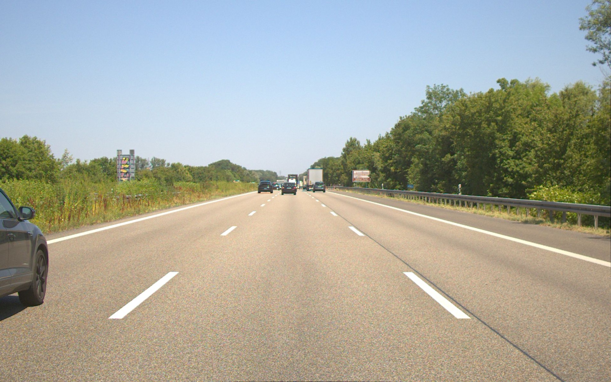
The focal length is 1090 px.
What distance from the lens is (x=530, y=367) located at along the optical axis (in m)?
9.03

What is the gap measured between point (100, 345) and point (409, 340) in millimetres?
2940

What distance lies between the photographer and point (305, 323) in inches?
464

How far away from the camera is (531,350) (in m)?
9.90

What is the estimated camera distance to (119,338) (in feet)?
34.5

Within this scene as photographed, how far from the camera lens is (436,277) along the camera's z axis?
17.4 metres

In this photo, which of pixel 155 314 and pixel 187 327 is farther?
pixel 155 314

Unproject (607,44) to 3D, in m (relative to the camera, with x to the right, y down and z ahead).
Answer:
(10.11, -4.71, 36.18)

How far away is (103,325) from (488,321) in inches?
164

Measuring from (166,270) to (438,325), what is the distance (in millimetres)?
7484

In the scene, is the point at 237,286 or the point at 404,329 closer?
the point at 404,329

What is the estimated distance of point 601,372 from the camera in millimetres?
8855

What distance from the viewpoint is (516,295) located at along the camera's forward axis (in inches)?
580

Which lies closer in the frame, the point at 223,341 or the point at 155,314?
the point at 223,341

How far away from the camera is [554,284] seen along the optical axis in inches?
649

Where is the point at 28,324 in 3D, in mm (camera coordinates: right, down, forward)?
(-2927, 1450, 11602)

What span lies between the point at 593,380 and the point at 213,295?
7034 millimetres

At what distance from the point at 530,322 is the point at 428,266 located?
773 cm

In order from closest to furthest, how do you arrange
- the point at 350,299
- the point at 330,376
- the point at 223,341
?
1. the point at 330,376
2. the point at 223,341
3. the point at 350,299

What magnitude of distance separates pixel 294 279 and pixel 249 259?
426 centimetres

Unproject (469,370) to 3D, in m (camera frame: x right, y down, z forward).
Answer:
(1.36, 1.49, 8.93)

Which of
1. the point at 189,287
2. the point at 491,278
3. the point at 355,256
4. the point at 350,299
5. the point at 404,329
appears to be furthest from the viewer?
the point at 355,256

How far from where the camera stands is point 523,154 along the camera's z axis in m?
66.2
